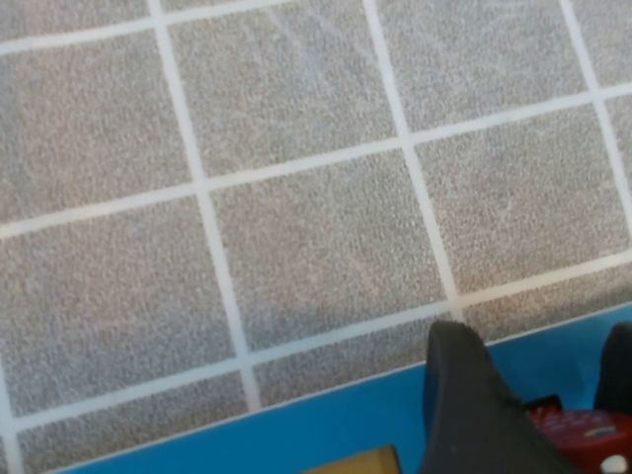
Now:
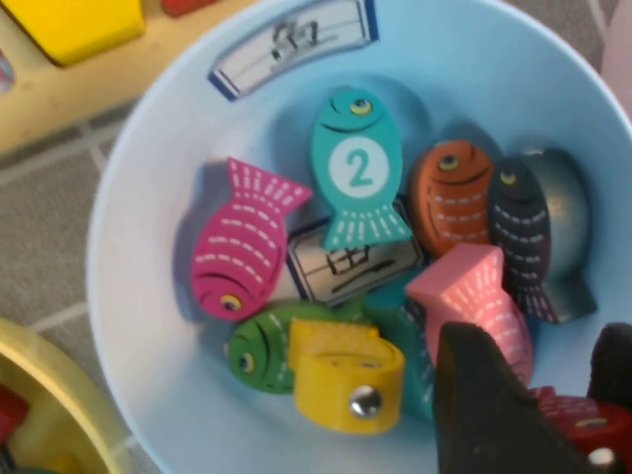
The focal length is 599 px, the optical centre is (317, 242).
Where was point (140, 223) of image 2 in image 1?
out of view
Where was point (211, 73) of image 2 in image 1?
out of view
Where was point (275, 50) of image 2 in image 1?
out of view
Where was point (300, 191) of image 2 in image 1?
out of view
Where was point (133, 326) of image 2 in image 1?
out of view
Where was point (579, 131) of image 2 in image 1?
out of view
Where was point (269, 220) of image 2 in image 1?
out of view
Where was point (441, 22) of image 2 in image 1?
out of view
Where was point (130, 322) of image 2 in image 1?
out of view
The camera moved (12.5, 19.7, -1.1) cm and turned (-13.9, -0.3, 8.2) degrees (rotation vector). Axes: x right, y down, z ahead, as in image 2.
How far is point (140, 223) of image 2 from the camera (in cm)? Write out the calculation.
Same point in image 1: out of view, so can't triangulate
Depth ≈ 13.5 cm
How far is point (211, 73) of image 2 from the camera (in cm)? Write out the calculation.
Same point in image 1: out of view, so can't triangulate
Depth ≈ 12.6 cm
